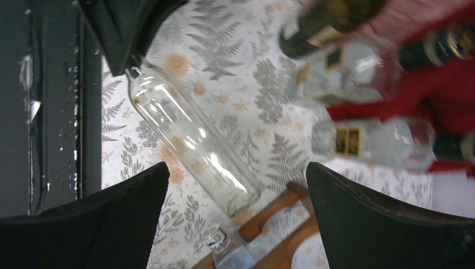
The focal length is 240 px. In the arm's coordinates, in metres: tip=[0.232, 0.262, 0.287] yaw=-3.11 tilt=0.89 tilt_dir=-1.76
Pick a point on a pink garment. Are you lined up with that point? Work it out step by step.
Pink garment: at (406, 16)
Going straight down, the gripper lands at: (199, 146)
Gap right in the image ≈ 0.277 m
Gap up in the image ≈ 0.184 m
Image right, in the arm's axes = (cos(yaw), sin(yaw)) = (cos(-3.11), sin(-3.11)) = (-1.000, -0.032)
Image up, in the arm's axes = (-sin(yaw), cos(yaw)) = (0.032, -1.000)
Move = gap right × image right + gap up × image up = 0.277 × (-1.000, -0.032) + 0.184 × (0.032, -1.000) = (-0.271, -0.193) m
Target = tip + move = (0.232, 0.262) + (-0.271, -0.193) = (-0.039, 0.069) m
Distance to move = √((-0.271)² + (-0.193)²) = 0.333 m
Lined up (within 0.02 m)? 0.333 ≥ 0.02, so no
